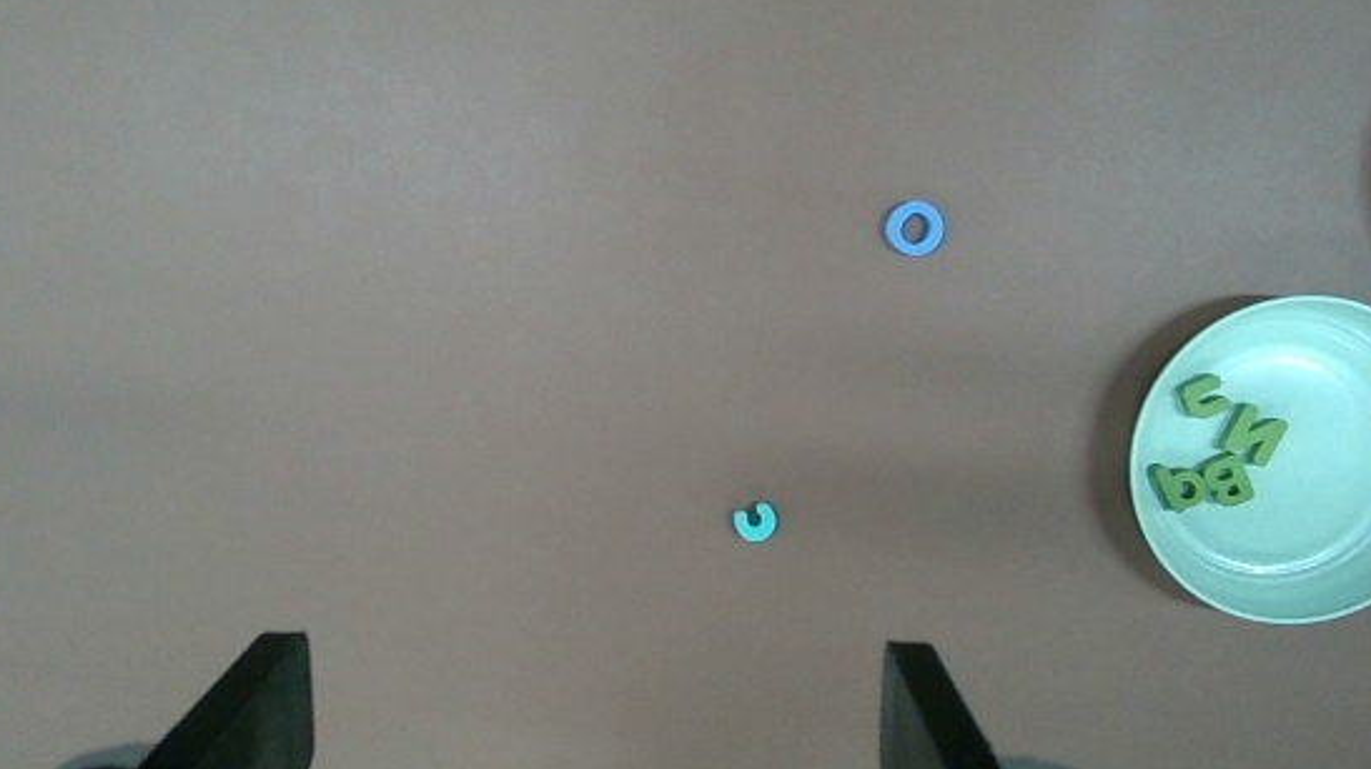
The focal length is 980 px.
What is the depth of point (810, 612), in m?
0.61
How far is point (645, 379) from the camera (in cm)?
59.8
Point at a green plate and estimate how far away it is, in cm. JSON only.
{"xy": [1349, 509], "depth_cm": 59.0}
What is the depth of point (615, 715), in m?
0.62
